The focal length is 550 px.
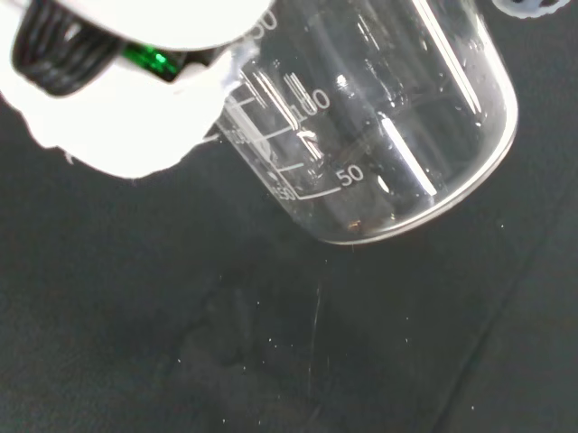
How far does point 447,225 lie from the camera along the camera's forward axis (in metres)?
0.40

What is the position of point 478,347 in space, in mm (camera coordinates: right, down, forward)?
(147, 103, 437)

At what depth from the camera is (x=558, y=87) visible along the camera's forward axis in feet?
1.51

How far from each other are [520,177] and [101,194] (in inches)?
12.98

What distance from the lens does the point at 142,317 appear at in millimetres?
281

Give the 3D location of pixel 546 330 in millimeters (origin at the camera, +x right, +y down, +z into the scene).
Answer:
(226, 100, 493)

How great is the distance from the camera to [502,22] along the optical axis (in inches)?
16.14

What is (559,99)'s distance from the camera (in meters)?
0.46

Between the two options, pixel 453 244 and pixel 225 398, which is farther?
pixel 453 244

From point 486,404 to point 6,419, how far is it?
0.35m

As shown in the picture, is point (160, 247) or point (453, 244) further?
point (453, 244)

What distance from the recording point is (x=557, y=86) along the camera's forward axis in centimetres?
45.9

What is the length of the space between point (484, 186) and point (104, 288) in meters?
0.29

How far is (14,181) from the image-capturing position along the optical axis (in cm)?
24.2

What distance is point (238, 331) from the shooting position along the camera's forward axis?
0.31 meters

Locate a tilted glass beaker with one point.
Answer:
(379,116)

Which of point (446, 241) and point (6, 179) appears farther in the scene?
point (446, 241)

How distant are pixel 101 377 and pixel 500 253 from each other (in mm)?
314
